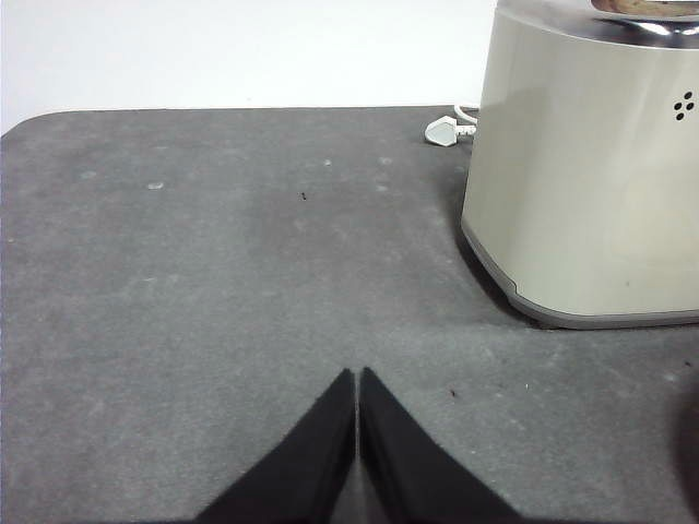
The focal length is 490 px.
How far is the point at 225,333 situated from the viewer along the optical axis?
12.31 inches

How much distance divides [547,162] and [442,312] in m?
0.119

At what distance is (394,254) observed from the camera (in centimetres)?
39.4

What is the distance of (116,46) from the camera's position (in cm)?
63.6

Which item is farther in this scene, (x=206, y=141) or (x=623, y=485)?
(x=206, y=141)

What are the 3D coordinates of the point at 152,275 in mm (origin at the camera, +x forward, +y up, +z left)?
(362, -10, 149)

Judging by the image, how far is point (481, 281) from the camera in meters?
0.365

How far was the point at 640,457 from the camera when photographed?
0.801 ft

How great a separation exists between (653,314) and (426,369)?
144mm

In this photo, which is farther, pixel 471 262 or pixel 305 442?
pixel 471 262

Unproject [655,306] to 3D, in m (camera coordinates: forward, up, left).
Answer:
(0.299, -0.026, -0.179)

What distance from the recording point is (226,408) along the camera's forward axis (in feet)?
0.866

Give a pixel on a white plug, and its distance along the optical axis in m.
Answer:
[442,132], 0.596 m

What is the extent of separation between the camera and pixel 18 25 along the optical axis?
60.4cm

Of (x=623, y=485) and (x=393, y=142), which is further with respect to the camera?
(x=393, y=142)

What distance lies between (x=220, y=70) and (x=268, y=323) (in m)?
0.479

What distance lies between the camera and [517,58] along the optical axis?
27.8cm

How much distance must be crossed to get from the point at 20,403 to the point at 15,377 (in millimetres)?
22
